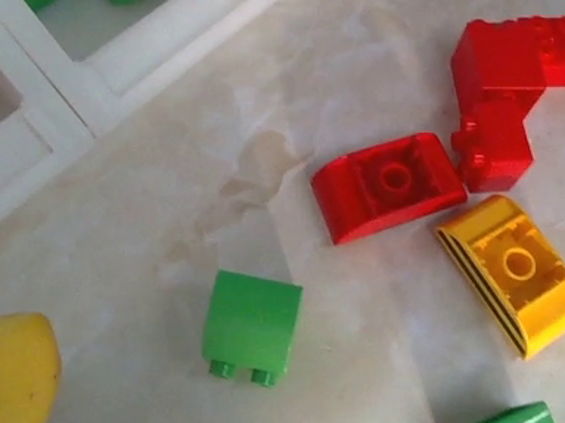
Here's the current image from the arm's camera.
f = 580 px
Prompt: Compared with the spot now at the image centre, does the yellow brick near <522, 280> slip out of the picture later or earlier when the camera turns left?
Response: Earlier

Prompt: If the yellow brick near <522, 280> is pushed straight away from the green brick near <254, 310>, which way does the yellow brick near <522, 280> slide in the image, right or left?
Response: Right

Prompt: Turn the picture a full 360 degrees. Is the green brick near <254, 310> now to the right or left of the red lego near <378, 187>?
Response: Left

